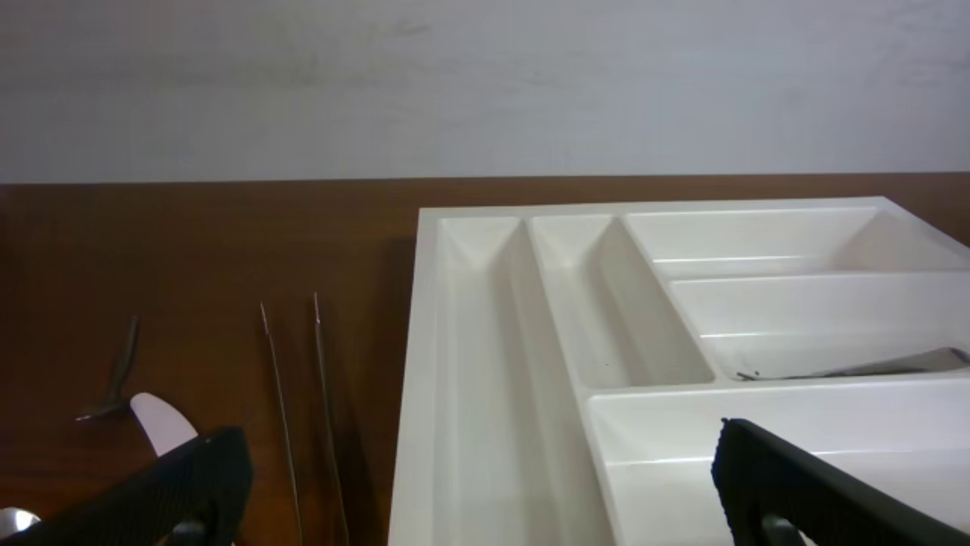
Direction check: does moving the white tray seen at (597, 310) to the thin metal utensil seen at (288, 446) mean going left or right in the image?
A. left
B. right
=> A
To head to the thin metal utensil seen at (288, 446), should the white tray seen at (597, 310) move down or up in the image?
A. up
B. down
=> B
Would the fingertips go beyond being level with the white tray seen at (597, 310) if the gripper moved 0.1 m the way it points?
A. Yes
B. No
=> B
